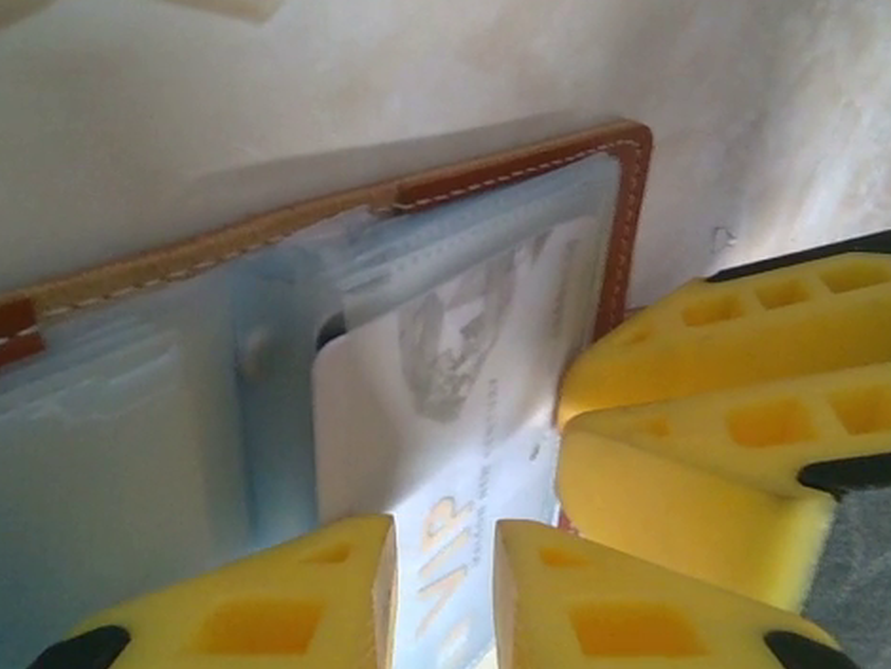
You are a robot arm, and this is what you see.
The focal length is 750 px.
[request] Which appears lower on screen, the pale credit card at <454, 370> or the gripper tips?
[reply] the gripper tips
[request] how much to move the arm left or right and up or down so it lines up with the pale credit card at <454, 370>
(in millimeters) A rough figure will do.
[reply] right: 1, up: 19
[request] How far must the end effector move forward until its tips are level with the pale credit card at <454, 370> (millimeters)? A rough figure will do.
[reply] 13
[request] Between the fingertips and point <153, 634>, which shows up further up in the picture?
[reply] the fingertips
